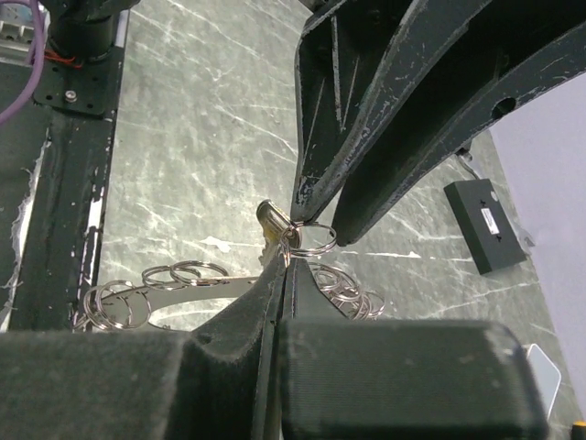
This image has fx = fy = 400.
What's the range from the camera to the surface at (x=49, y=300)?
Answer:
37.4 cm, roughly.
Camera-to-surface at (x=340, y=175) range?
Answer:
It's 14.4 cm away.
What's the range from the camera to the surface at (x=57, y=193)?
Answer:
That's 41.3 cm.
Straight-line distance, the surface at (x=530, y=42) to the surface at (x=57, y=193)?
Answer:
Approximately 43.1 cm.
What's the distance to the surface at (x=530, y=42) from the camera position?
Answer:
Looks like 12.4 cm.
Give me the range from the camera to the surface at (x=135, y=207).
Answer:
I'd estimate 44.3 cm.
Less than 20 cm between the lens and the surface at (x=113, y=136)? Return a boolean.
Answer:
false
